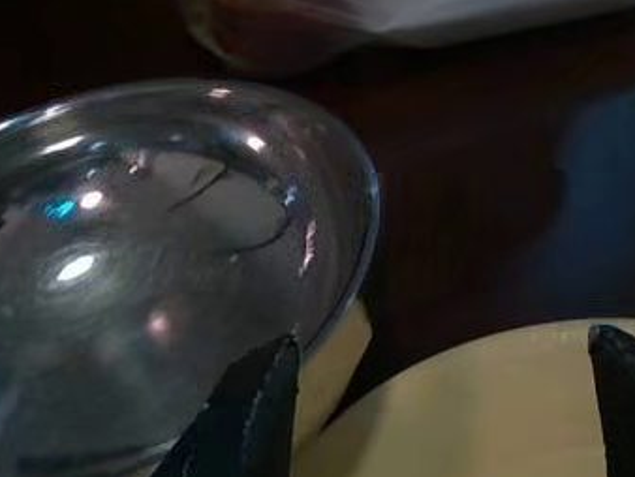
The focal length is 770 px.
> Depth reading at the point at [239, 444] in inches?
3.3
> Quick one: depth of the point at [433, 145] in inches?
13.5
> Which is further into the scene, the point at [457, 198] or the point at [402, 51]?
point at [402, 51]
> What's the z-distance of the point at [23, 141] from the camera in inches?
10.6
